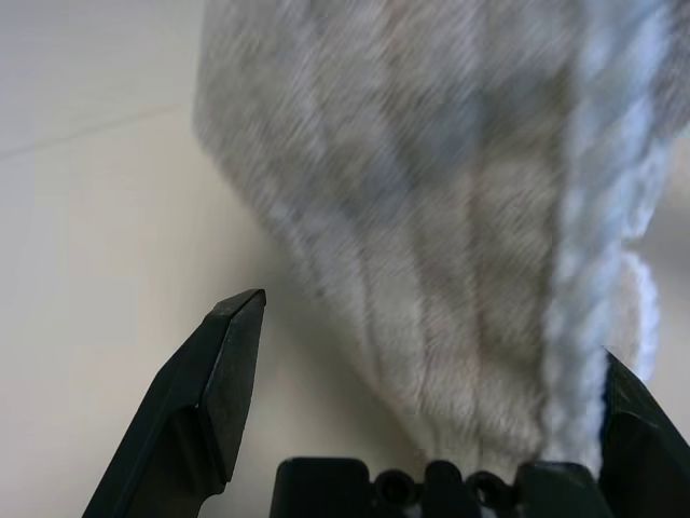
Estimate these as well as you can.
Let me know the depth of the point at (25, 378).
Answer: approx. 180 mm
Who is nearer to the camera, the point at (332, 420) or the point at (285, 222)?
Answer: the point at (285, 222)
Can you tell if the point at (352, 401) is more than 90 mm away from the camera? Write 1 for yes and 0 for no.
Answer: 1
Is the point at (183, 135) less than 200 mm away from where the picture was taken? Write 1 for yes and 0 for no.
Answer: 0
